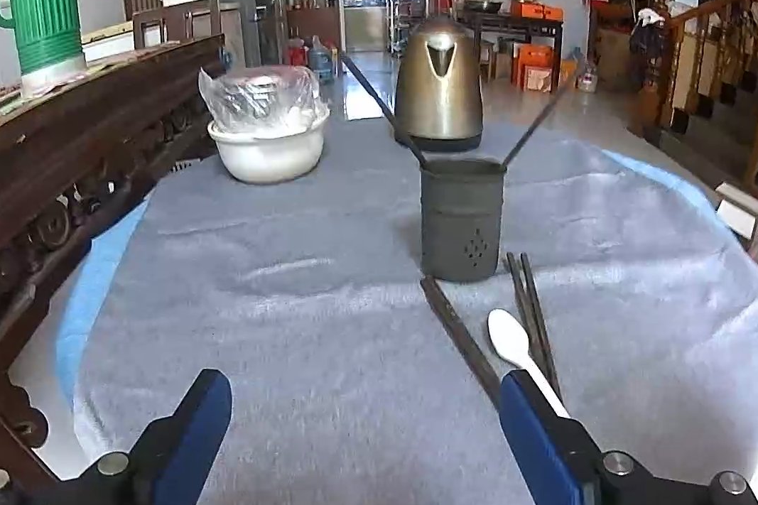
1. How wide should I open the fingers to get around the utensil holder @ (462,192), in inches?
Around 2.9in.
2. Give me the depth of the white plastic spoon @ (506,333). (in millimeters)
Around 335mm.
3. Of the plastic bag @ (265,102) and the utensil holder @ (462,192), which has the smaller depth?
The utensil holder.
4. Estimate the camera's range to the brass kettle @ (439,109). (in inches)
Around 26.4in.
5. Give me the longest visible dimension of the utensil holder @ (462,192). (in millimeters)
Around 114mm.
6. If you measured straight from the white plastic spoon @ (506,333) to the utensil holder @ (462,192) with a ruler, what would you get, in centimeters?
Around 12.8cm.
